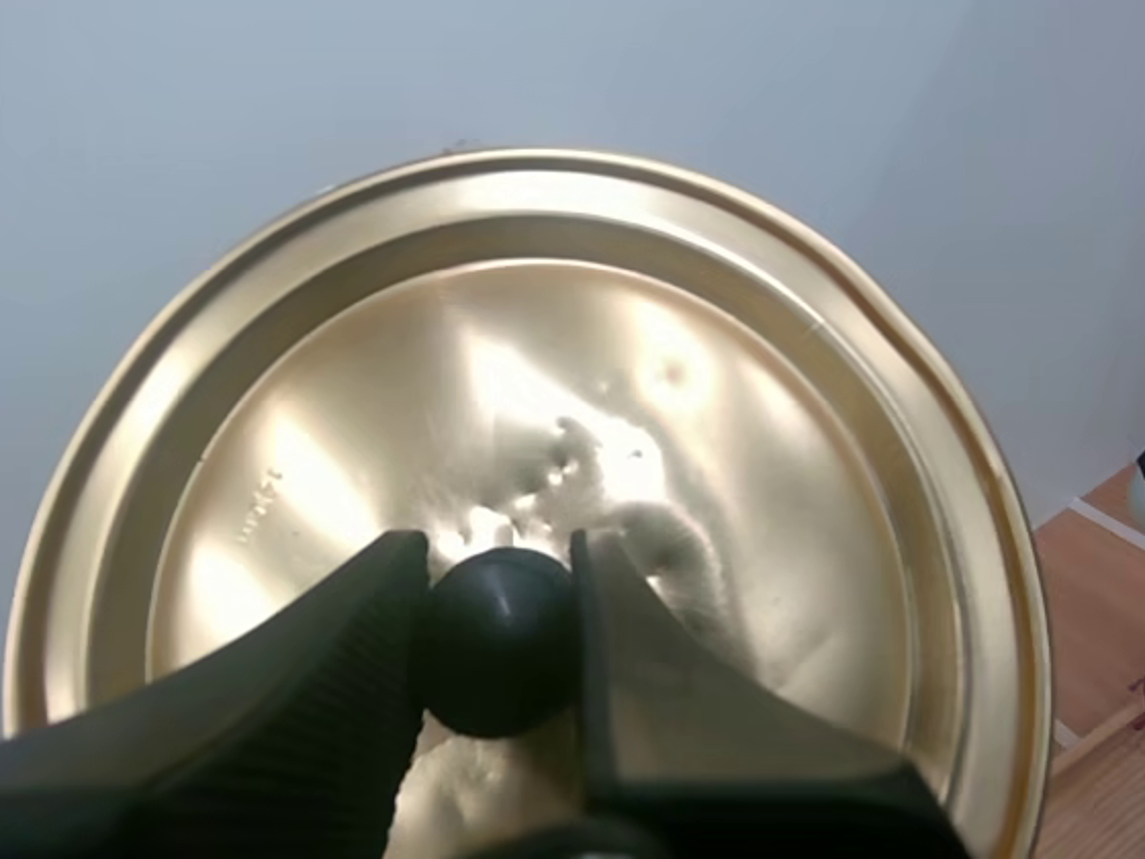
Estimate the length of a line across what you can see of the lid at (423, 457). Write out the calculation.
Physical span ~ 16.4 cm
Endpoints: (89, 415), (1028, 534)
Span in pixels = sqrt((1028 - 89)**2 + (534 - 415)**2) = 947 px
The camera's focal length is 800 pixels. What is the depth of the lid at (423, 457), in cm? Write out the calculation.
Depth = focal length * physical span / span in pixels = 800 * 16.4 / 947 = 13.9 cm
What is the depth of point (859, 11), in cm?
41.7
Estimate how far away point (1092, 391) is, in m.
0.61
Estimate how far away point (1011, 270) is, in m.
0.53
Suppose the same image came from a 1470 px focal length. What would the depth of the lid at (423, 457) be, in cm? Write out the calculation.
Depth = focal length * physical span / span in pixels = 1470 * 16.4 / 947 = 25.5 cm
